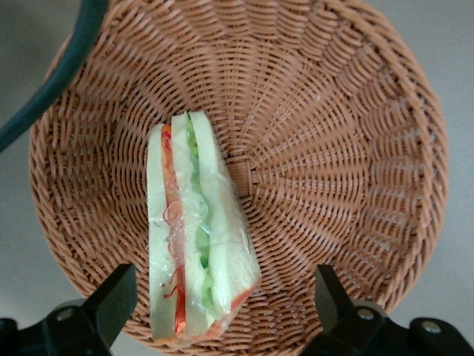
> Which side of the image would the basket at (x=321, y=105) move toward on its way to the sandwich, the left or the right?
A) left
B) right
A) left
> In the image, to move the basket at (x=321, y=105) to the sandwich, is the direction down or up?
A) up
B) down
B) down
